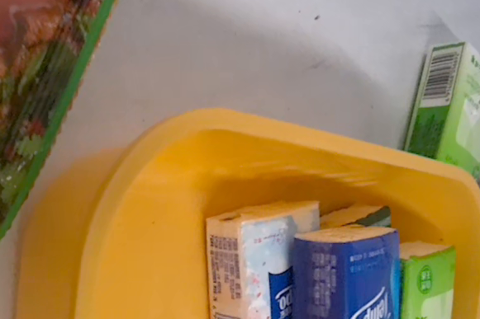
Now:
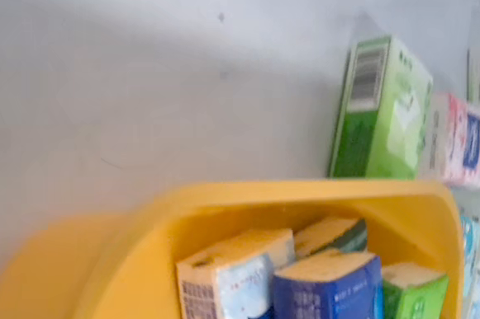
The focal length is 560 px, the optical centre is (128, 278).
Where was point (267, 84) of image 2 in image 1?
[352, 77]
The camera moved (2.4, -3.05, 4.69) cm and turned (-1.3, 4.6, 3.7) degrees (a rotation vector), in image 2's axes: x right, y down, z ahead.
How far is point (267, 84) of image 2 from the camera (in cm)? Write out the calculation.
Match in image 1: (352, 77)
Lens distortion: small, but non-square pixels can throw off triangulation
Depth by eye ≈ 25.6 cm
